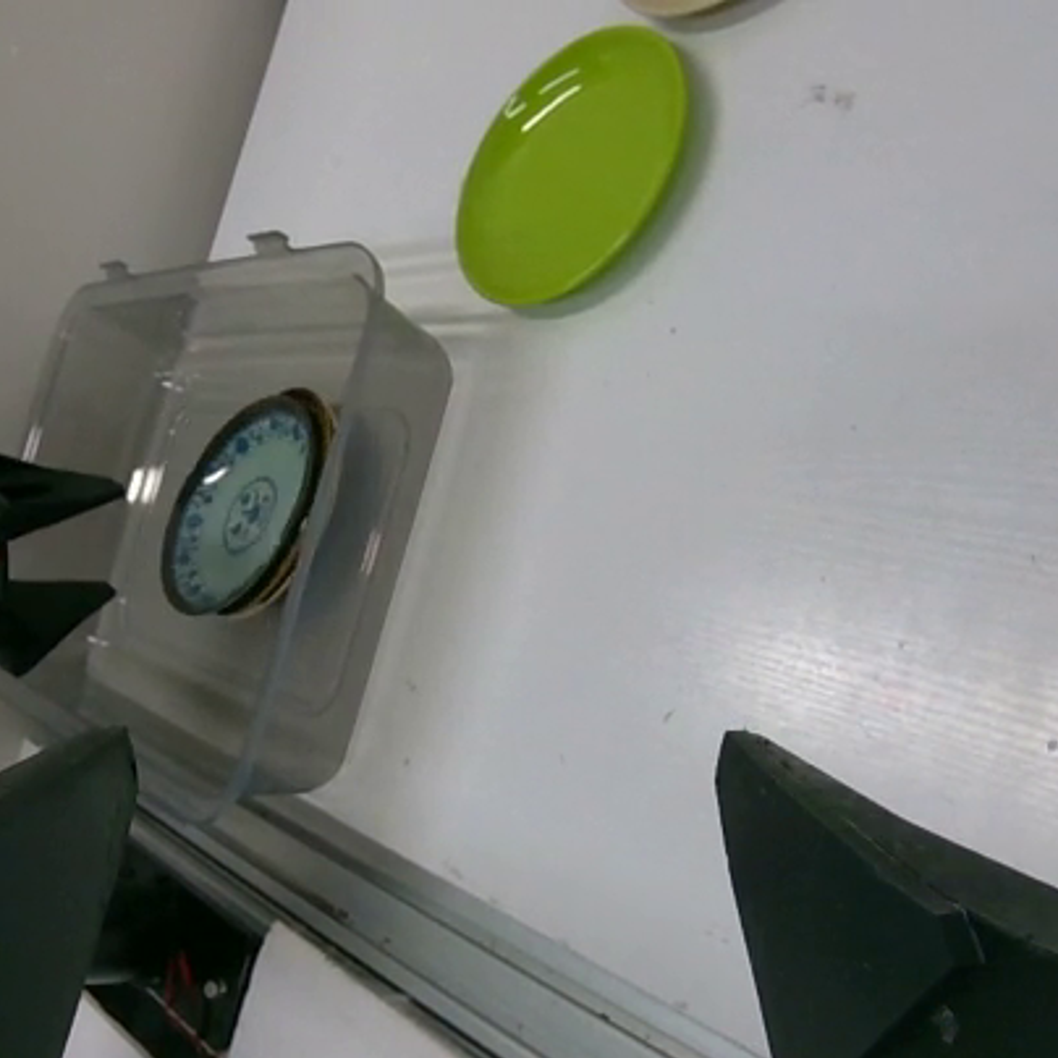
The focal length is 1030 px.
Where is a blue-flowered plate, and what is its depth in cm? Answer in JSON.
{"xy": [247, 496], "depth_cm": 63.7}
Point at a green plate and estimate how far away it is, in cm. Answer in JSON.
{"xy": [574, 163], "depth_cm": 53.8}
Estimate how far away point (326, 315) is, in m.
0.655
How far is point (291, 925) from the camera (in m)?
0.576
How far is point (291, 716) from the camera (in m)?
0.536
